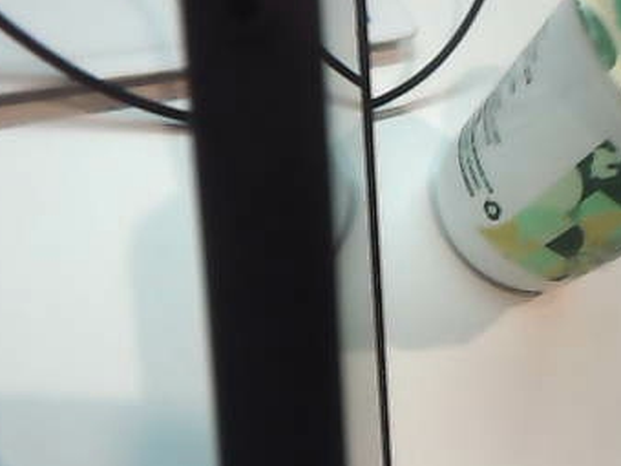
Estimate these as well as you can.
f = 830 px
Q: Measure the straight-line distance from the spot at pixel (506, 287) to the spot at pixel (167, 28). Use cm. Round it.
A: Roughly 13 centimetres.
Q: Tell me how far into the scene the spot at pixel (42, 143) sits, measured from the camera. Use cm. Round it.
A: The camera is 23 centimetres from the spot at pixel (42, 143).
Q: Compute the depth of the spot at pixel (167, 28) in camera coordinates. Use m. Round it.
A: That's 0.26 metres.
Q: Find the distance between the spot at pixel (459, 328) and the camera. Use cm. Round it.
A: Around 26 centimetres.
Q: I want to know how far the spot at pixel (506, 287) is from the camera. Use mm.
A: Estimated at 277 millimetres.
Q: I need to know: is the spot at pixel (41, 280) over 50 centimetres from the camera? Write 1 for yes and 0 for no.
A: 0
